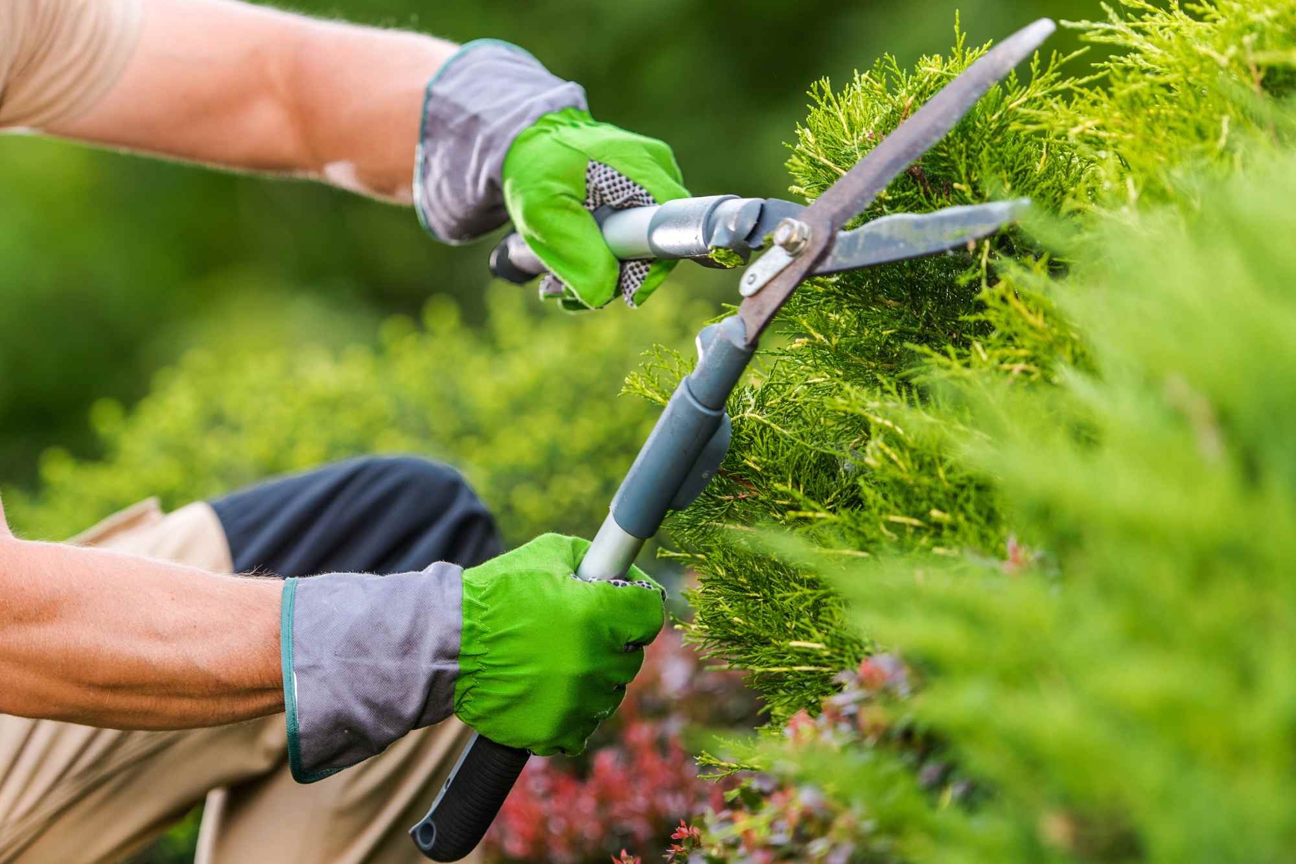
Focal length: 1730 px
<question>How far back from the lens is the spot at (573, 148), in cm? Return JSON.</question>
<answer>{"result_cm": 112}</answer>
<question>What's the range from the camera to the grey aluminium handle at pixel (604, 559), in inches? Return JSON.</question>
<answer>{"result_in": 38}</answer>
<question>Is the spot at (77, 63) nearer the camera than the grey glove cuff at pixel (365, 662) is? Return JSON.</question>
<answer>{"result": false}</answer>
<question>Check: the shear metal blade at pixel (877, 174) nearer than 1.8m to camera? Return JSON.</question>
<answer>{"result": true}</answer>
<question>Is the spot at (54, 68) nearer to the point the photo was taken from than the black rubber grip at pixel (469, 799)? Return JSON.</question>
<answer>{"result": false}</answer>
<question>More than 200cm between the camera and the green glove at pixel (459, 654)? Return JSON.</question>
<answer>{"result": false}</answer>
